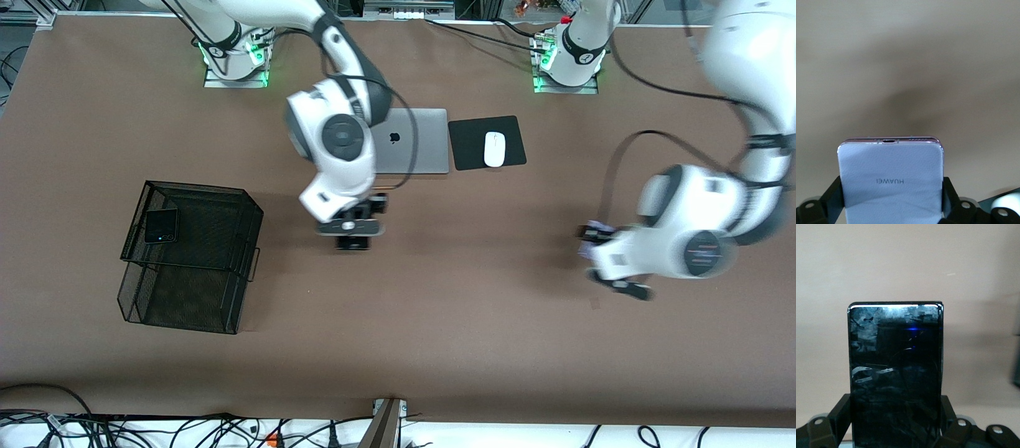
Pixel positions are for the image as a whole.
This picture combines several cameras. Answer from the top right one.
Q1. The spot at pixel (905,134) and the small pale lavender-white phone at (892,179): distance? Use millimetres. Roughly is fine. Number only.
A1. 177

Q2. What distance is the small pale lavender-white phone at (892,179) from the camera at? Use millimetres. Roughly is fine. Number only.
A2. 130

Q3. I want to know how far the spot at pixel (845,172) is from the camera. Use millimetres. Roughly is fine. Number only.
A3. 130

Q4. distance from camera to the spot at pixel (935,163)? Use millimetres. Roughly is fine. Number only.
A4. 126

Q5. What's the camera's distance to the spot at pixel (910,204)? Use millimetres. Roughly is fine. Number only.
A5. 132

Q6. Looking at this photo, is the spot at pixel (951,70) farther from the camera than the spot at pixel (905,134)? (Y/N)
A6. N.

